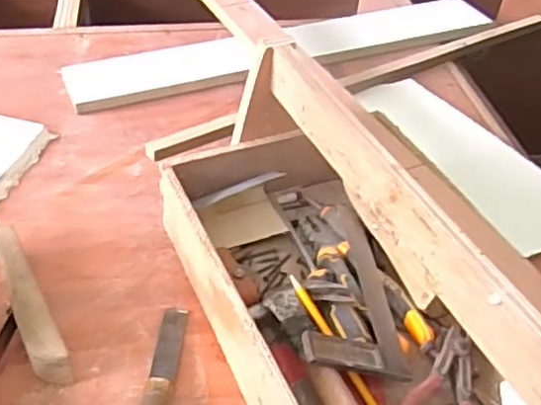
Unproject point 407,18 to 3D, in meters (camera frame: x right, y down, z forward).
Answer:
(0.217, -0.294, 1.026)

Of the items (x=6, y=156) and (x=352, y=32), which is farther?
(x=352, y=32)

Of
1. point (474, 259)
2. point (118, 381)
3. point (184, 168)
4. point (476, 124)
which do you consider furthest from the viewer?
point (476, 124)

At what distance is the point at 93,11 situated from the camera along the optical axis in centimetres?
121.7

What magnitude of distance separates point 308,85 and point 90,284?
0.299 m

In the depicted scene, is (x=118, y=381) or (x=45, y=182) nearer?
(x=118, y=381)

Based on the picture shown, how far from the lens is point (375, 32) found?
0.992 m

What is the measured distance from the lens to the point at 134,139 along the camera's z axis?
0.819m

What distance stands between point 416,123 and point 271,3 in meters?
0.607

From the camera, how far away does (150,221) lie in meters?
0.714

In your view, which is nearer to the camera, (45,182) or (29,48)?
(45,182)

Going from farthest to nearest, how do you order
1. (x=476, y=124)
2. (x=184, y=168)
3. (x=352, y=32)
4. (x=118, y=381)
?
(x=352, y=32), (x=476, y=124), (x=184, y=168), (x=118, y=381)

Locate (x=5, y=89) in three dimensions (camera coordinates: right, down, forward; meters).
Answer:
(-0.375, -0.160, 0.870)

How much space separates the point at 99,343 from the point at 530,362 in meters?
0.374

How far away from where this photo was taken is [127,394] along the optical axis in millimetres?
563

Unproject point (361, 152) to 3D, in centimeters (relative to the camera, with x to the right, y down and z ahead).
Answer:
(7.2, -4.0, 51.9)

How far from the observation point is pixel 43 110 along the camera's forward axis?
84.3cm

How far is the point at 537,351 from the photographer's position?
395 mm

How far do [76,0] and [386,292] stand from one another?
0.787 m

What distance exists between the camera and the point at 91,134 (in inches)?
32.21

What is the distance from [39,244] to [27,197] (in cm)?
7.8

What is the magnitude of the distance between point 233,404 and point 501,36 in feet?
2.608

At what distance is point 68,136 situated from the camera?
81.0 cm
